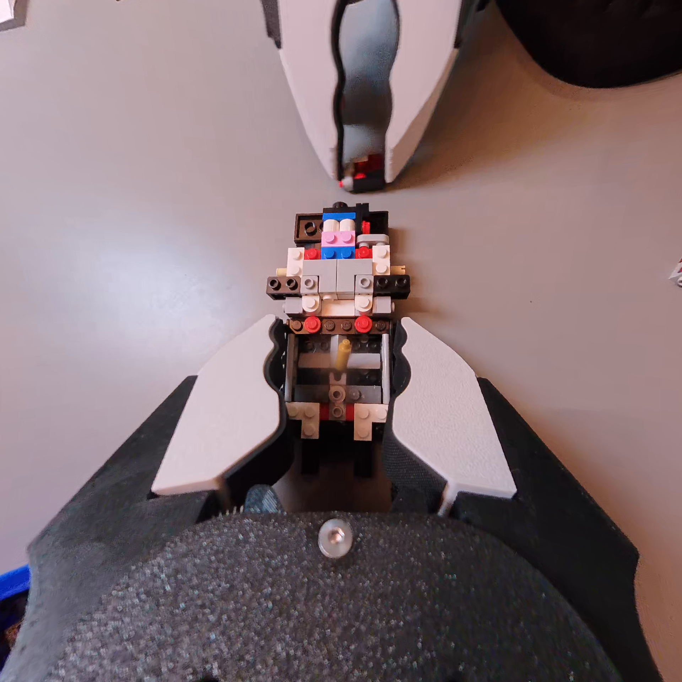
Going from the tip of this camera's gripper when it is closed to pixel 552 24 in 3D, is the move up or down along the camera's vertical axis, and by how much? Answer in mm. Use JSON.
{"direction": "up", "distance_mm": 162}

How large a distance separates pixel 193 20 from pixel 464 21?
0.201 meters

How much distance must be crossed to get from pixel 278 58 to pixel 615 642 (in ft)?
0.922

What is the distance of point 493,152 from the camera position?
160 mm

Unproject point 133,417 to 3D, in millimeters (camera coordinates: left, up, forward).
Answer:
(109, -40, 150)

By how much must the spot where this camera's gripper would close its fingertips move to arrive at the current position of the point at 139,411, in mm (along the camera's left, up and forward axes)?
(104, -47, 7)

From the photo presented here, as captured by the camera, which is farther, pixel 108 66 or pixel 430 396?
pixel 108 66

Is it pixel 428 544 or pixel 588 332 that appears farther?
pixel 588 332

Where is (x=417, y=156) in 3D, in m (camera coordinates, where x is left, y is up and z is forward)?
(-0.044, 0.106, 0.164)

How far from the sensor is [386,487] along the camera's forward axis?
133 mm

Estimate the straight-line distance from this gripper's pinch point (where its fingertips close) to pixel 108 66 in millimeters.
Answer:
245

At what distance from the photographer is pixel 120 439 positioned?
14.8cm

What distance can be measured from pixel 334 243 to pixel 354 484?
0.114 m

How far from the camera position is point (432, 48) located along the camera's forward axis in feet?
0.374

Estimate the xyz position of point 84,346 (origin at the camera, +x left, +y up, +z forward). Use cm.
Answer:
(14.3, -0.3, 16.0)

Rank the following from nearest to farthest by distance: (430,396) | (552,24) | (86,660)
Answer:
1. (86,660)
2. (430,396)
3. (552,24)

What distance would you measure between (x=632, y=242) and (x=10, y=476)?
340 millimetres

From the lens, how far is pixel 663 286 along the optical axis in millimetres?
138

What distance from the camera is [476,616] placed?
4.1 centimetres

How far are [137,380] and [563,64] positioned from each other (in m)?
0.291

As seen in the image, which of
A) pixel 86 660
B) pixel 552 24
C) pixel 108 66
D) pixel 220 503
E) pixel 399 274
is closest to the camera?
pixel 86 660

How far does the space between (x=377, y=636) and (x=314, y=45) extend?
0.182 meters

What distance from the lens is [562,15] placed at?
0.153 m

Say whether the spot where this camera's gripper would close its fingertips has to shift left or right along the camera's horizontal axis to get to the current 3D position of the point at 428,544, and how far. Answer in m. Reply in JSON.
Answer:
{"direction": "right", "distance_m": 0.016}

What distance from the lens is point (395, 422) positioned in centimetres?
7.5

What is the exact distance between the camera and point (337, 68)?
123 millimetres
